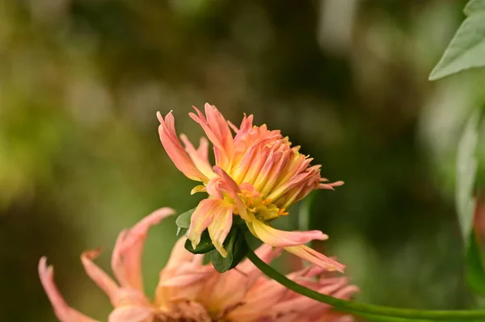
Query: Planning a pinch grasp on the pink and yellow petal near column 134, row 249: how wide is it, in millimetres? A rough figure will do.
Result: 13mm
Query: Roughly how long would you say the green sepal near column 232, row 250 is, in millimetres? A rough figure will do.
Result: 17mm
Query: How long is the pink flower head near column 246, row 181 please, in millimetres? A rough figure will do.
Result: 90mm
Query: In this image, which is closer: the pink flower head near column 246, row 181 or the pink and yellow petal near column 134, row 249?
Result: The pink flower head
